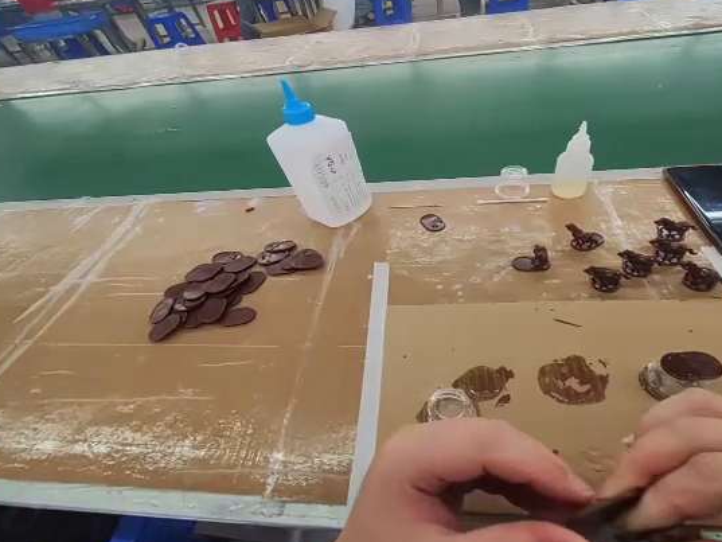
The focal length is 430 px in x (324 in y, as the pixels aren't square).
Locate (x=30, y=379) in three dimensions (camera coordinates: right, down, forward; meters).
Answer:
(-0.292, 0.123, 0.425)

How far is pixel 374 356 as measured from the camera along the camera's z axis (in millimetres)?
365

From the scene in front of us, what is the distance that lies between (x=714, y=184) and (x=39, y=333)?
726mm

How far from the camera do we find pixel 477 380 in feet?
1.074

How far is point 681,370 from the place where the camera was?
0.870 ft

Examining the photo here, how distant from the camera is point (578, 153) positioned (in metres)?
0.398

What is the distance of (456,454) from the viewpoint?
7.20 inches

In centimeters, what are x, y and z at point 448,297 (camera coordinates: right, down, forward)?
(8.2, 2.9, 39.1)

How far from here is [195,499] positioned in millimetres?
322

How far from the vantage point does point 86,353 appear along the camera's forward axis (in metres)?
0.432

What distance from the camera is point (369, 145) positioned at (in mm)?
657

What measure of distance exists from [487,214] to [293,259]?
0.734 feet

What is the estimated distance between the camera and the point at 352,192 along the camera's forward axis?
453 mm

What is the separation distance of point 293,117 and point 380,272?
210 mm

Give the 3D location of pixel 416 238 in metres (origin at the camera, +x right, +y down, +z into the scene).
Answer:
(0.061, -0.047, 0.451)
